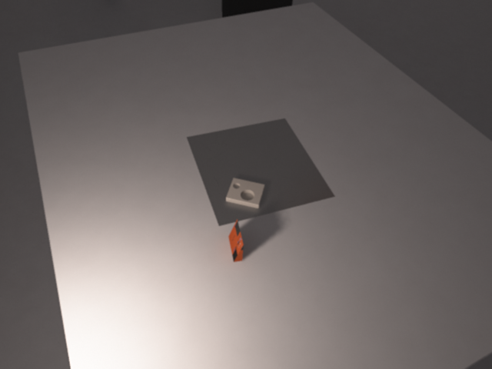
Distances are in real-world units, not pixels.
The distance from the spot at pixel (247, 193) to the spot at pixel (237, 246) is 6.9in.
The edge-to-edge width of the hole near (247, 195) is 1.3in.
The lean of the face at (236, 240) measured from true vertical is 17 deg.
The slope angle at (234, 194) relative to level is 0 deg.
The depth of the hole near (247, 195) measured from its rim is 0.4in.
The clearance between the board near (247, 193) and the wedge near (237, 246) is 3.4in.
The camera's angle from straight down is 42 deg.
